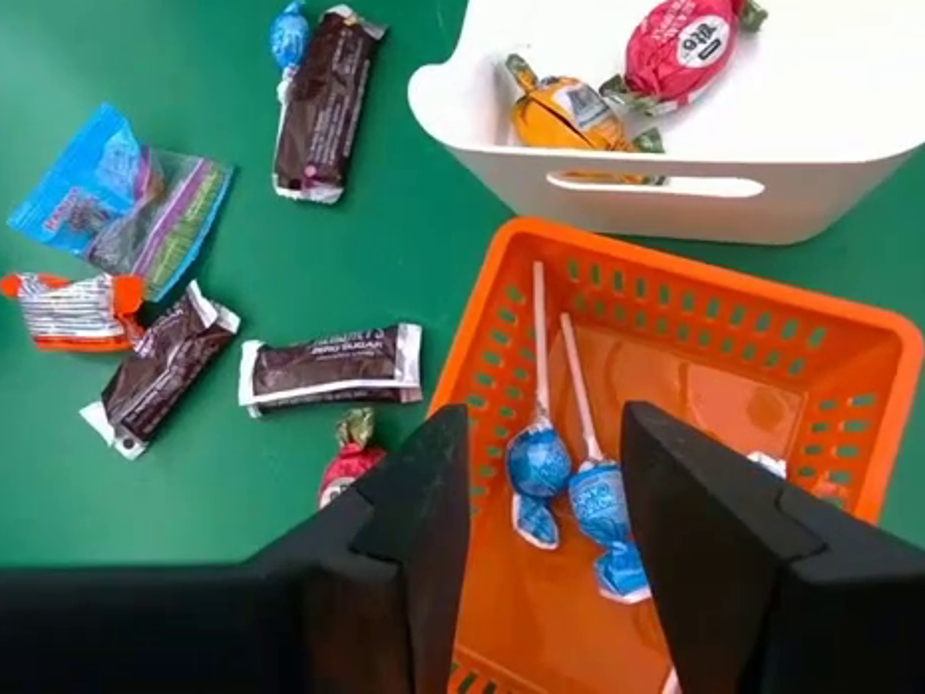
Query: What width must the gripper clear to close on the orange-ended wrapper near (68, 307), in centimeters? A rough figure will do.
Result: The orange-ended wrapper near (68, 307) is roughly 3 centimeters across.
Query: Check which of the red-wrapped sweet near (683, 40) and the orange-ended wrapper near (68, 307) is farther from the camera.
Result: Between the red-wrapped sweet near (683, 40) and the orange-ended wrapper near (68, 307), the object deeper in the scene is the orange-ended wrapper.
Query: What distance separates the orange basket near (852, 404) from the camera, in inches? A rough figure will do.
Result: The orange basket near (852, 404) lies at roughly 7 inches from the camera.
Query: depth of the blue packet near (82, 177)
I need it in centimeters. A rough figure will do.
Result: In this image, the depth of the blue packet near (82, 177) is roughly 30 centimeters.
